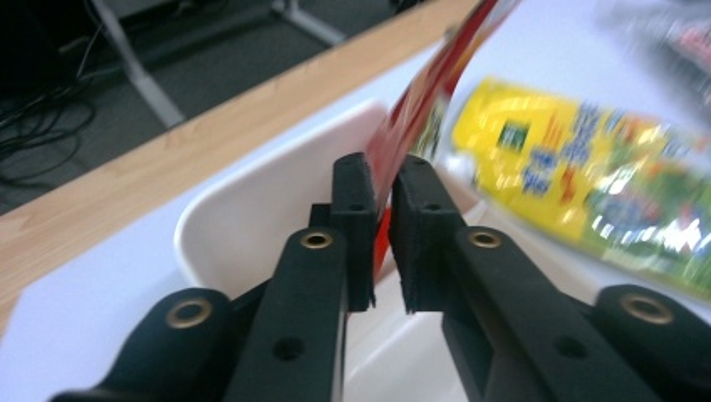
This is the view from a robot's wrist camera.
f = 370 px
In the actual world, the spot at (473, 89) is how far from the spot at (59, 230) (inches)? 14.5 in
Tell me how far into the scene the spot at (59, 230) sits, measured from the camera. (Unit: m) 0.276 m
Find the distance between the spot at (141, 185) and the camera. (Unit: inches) 11.9 in
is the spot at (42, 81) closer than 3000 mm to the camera yes
